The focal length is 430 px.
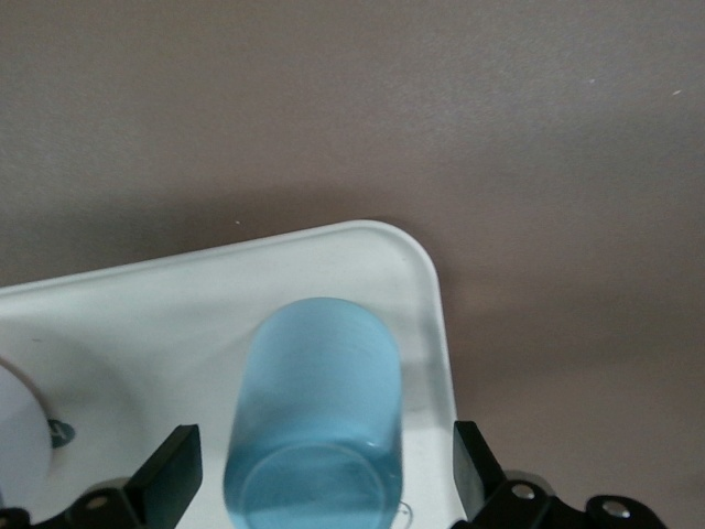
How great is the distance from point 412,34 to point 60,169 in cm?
15.9

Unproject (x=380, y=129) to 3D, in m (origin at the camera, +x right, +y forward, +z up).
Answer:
(0.011, 0.184, 0.060)

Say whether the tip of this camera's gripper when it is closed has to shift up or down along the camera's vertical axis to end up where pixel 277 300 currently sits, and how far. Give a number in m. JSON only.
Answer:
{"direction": "up", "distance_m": 0.048}

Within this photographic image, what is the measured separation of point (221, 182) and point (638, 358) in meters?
0.23

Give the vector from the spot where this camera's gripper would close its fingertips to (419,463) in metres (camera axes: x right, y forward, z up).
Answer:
(0.044, 0.062, -0.041)

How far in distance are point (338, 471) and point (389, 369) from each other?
66 millimetres

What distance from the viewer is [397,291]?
0.661 ft

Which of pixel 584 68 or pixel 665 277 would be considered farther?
pixel 665 277

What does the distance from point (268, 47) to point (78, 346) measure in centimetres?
16.1

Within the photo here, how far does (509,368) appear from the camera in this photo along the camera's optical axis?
0.712ft

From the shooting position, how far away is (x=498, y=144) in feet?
0.62

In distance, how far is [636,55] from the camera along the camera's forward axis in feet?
0.60

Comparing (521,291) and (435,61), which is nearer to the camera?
(435,61)

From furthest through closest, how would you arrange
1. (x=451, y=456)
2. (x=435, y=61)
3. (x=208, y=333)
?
(x=451, y=456)
(x=208, y=333)
(x=435, y=61)

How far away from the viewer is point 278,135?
0.598 feet

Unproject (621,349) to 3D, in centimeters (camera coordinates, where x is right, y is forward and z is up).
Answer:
(13.7, 21.8, -4.2)

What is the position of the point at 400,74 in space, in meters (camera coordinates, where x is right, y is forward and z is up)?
(0.019, 0.179, 0.082)

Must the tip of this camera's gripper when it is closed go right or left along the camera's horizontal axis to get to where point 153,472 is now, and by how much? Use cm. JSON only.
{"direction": "left", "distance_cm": 4.6}

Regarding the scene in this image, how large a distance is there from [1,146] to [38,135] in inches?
0.63

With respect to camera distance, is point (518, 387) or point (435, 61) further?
point (518, 387)

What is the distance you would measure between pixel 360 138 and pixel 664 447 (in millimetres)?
236

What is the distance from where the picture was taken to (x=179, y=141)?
0.18m

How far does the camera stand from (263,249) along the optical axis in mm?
193

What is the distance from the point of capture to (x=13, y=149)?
0.18m

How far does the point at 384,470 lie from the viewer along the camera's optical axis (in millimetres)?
126

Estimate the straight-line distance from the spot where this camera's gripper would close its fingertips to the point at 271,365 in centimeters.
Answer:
3.5

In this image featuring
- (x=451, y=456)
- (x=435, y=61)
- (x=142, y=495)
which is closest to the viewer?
(x=142, y=495)
